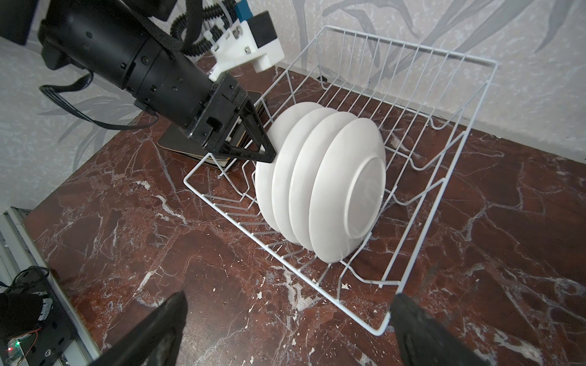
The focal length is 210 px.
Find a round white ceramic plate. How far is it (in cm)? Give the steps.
Location: (349, 184)
Endpoints: (330, 262), (366, 118)
Size in pixels = sqrt((366 - 330)^2 + (262 - 118)^2) = 148 px
Physical size ≈ 18.8 cm
Depth = focal length * physical size / size in pixels = 210 * 18.8 / 148 = 26.7 cm
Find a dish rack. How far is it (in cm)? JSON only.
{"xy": [418, 88], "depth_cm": 47.1}
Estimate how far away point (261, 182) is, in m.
0.27
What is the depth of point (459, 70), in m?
0.41
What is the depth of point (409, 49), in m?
0.43
